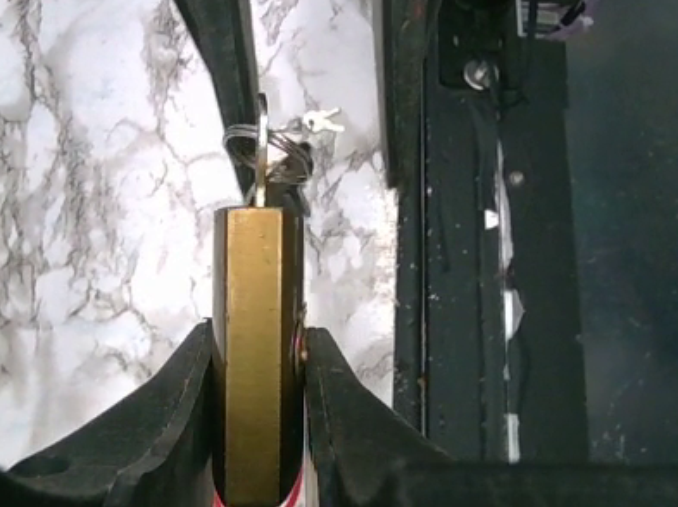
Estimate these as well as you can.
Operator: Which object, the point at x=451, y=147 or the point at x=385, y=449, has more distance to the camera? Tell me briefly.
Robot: The point at x=451, y=147 is the more distant one.
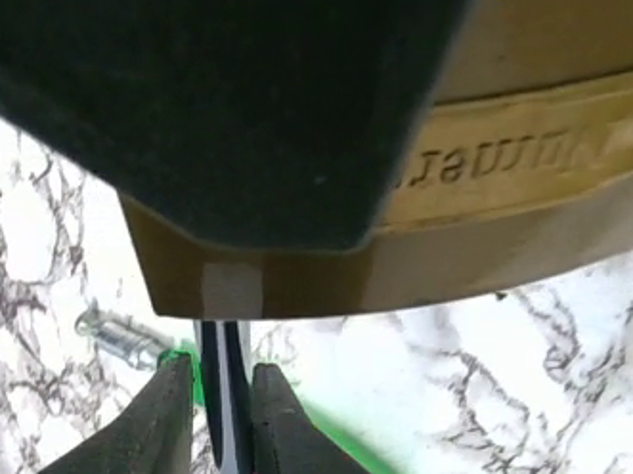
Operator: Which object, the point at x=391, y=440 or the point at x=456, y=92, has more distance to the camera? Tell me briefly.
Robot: The point at x=391, y=440 is the more distant one.
